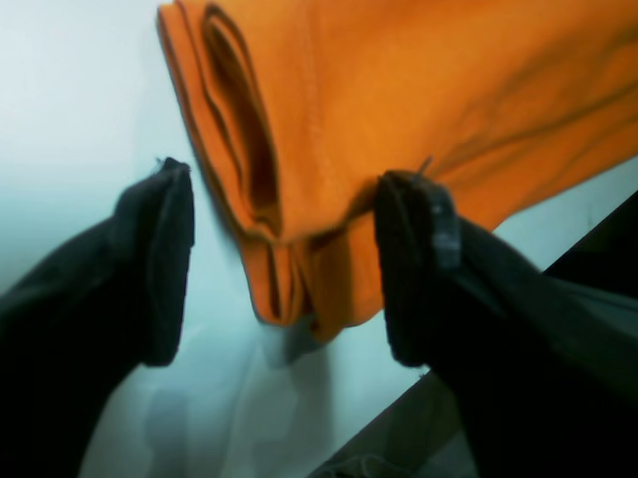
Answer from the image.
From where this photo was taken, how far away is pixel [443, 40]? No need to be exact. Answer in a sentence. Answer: That's 14 cm.
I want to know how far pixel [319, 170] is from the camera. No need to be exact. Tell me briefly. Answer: Looks like 12 cm.
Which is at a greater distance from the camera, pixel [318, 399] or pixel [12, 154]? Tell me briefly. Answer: pixel [318, 399]
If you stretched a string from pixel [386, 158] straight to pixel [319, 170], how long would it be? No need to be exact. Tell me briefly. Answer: Looks like 2 cm.
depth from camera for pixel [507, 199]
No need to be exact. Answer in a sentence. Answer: I'd estimate 19 cm.
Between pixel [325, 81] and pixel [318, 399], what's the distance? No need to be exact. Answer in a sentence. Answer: I get 12 cm.
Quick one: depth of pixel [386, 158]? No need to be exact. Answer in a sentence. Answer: Its depth is about 13 cm.
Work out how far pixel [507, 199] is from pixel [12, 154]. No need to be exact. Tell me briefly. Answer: Straight line: 18 cm.
